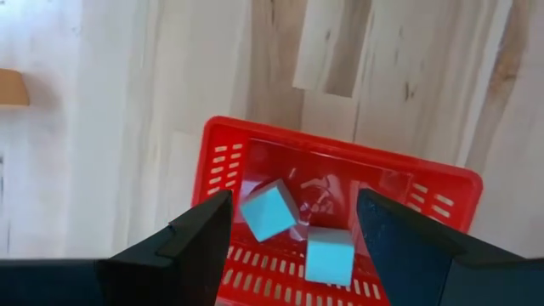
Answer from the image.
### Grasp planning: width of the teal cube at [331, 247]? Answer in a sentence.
The width of the teal cube at [331, 247] is 0.031 m.

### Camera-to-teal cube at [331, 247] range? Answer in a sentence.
The teal cube at [331, 247] is at a depth of 0.186 m.

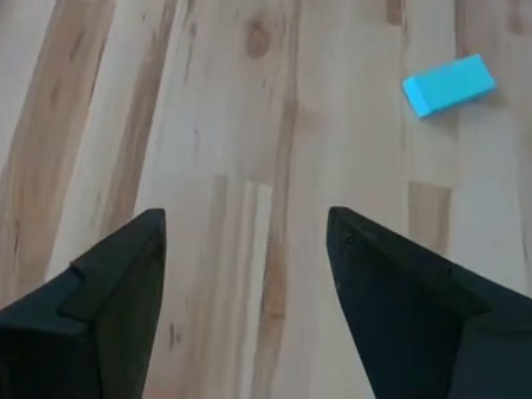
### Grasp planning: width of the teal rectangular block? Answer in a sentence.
The width of the teal rectangular block is 0.031 m.

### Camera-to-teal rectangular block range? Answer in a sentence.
The teal rectangular block is at a depth of 0.327 m.

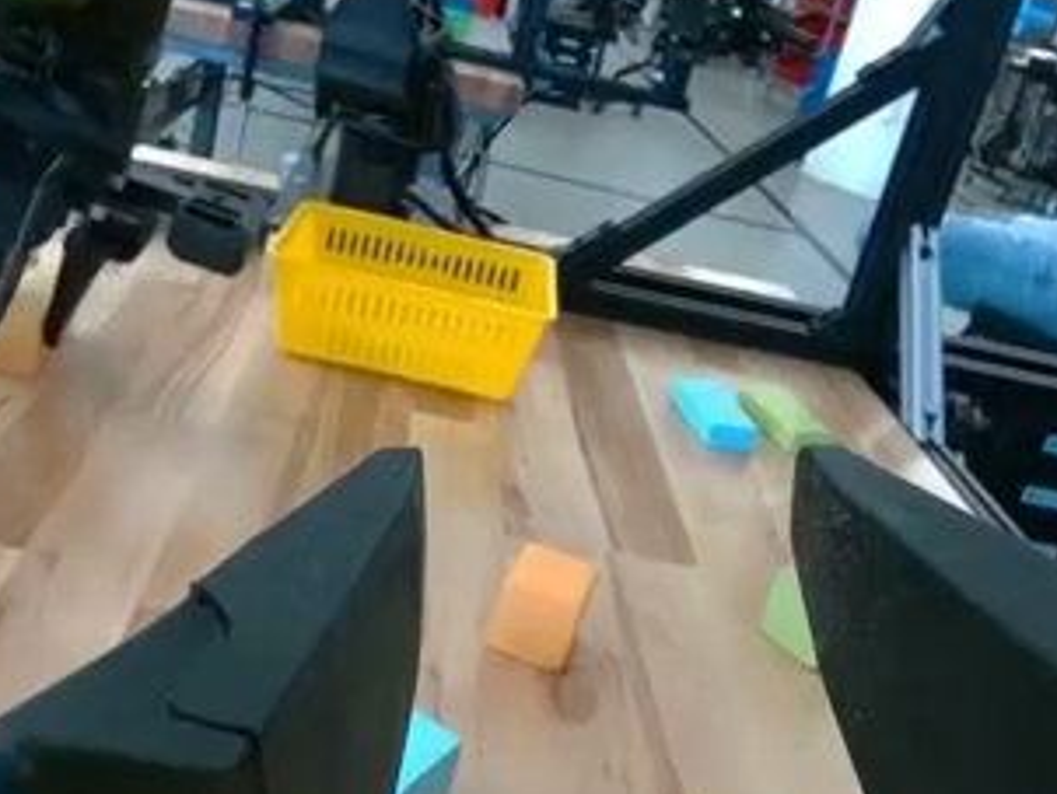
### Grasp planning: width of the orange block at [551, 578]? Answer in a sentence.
The width of the orange block at [551, 578] is 0.030 m.

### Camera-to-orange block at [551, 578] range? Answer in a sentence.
The orange block at [551, 578] is at a depth of 0.406 m.

